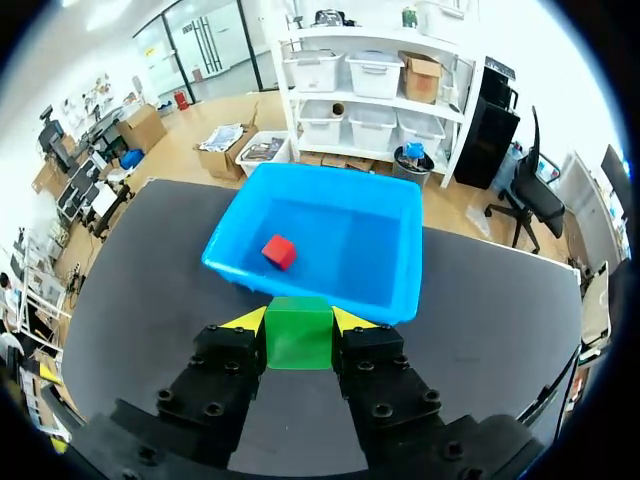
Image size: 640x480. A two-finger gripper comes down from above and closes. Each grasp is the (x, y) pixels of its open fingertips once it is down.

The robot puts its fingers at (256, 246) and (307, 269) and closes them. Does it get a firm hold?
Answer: Yes

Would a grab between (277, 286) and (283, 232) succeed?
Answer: No

